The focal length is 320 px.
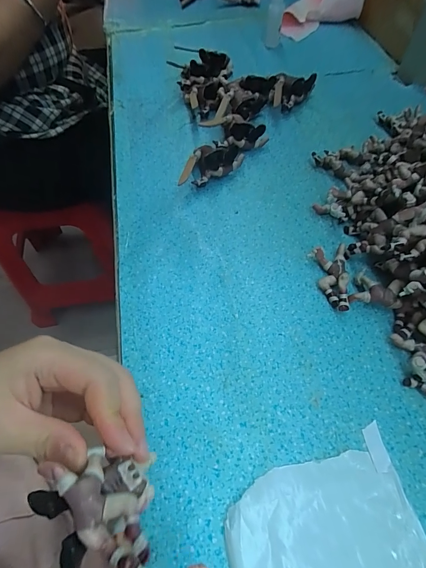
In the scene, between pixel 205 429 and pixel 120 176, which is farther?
pixel 120 176

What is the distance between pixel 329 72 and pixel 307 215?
0.919 feet

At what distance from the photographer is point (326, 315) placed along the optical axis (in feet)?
0.889

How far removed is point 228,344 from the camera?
26.0 cm

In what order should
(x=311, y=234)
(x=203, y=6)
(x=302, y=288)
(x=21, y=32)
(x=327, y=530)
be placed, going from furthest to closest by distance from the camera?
1. (x=203, y=6)
2. (x=21, y=32)
3. (x=311, y=234)
4. (x=302, y=288)
5. (x=327, y=530)

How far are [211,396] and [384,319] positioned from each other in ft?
0.510

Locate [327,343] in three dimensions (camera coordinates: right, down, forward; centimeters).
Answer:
(9.2, 4.8, 25.9)

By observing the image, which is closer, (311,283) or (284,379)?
(284,379)

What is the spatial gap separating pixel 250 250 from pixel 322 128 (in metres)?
0.213

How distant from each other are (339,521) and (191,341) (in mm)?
152

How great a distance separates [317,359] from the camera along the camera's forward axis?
25.2 centimetres

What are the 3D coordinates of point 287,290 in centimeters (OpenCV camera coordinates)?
(6.5, 0.6, 28.5)

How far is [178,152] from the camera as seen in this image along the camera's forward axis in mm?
387

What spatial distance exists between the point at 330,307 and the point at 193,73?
0.352 metres

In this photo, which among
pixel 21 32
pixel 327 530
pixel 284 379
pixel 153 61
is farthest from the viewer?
pixel 153 61

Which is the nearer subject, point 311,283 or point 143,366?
point 143,366

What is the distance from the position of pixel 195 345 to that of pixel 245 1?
0.658 metres

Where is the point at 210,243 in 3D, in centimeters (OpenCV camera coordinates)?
(-0.3, -3.8, 31.0)

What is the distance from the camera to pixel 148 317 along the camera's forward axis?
0.273 metres

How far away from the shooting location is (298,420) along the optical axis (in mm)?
229

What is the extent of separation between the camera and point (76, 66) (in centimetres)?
61.2

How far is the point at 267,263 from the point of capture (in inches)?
11.83

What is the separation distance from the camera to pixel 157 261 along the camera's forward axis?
30.0cm
